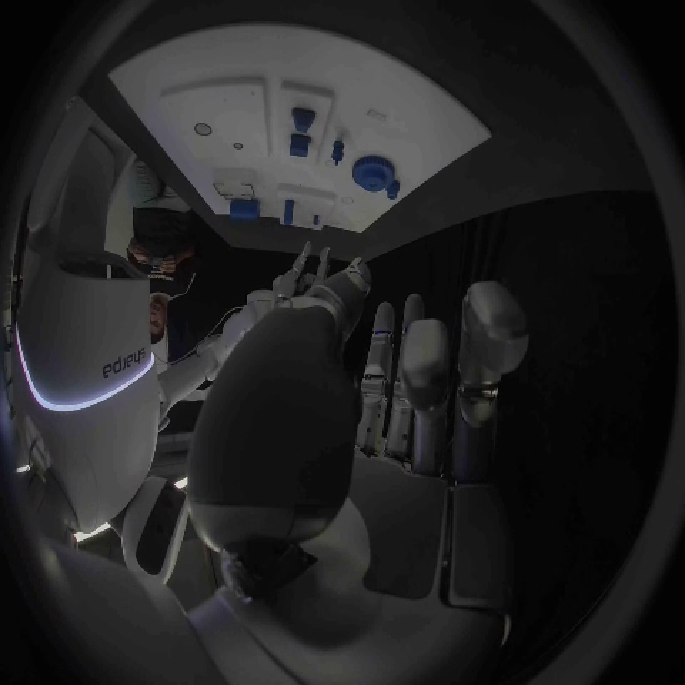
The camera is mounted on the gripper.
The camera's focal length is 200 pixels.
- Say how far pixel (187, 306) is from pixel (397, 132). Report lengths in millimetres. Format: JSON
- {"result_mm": 1569}
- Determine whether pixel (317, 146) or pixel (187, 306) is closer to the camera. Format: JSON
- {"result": "pixel (317, 146)"}
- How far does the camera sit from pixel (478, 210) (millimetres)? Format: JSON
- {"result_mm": 268}
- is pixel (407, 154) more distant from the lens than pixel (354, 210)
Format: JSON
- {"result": false}
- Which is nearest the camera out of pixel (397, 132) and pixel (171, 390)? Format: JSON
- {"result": "pixel (397, 132)"}
